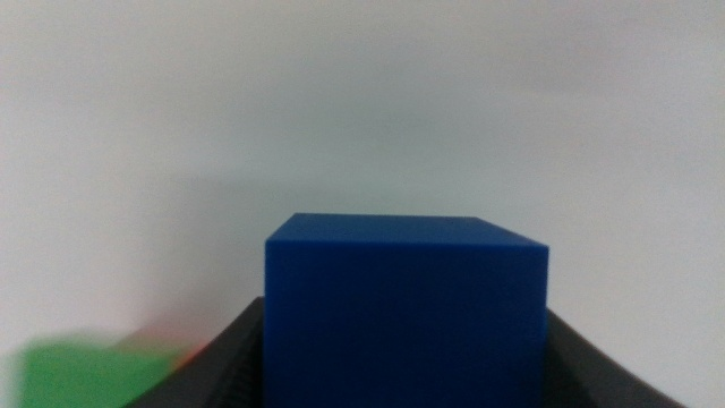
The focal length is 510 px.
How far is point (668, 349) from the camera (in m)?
0.306
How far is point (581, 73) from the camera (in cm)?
32.9
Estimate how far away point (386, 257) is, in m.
0.098
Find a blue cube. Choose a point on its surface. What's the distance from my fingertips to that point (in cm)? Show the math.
Where the fingertips would meet: pixel (386, 344), depth: about 11.9 cm
Blue cube: pixel (406, 295), depth: about 9.9 cm
Forward = object depth - fingertip depth = 9.9 - 11.9 = -2.0 cm
Right of the fingertips: about 0.3 cm
Down from the fingertips: about -1.5 cm
Total distance = sqrt(forward^2 + right^2 + down^2) = sqrt((-2.0)^2 + 0.3^2 + (-1.5)^2) = 2.5 cm
